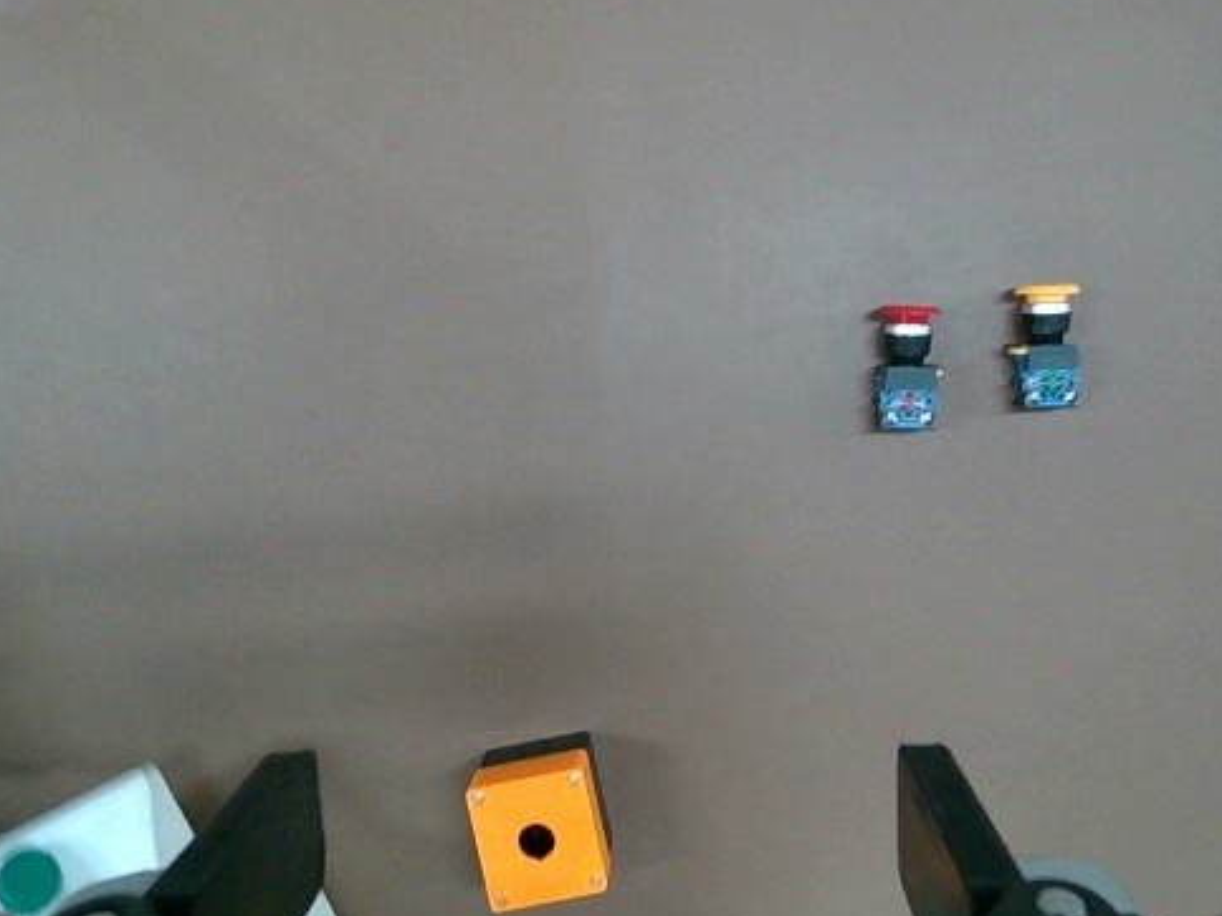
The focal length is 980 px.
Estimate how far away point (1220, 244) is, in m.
0.624
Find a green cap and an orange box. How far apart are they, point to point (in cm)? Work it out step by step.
Green cap: at (29, 879), depth ≈ 54.9 cm
Orange box: at (535, 803), depth ≈ 58.2 cm
Difference across the image ≈ 28.4 cm
Depth difference = 58.2 - 54.9 = 3.3 cm
Straight-line distance = √(difference across the image² + depth difference²) = √(28.4² + 3.3²) = 28.6 cm
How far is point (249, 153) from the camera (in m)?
0.620
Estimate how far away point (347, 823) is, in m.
0.644
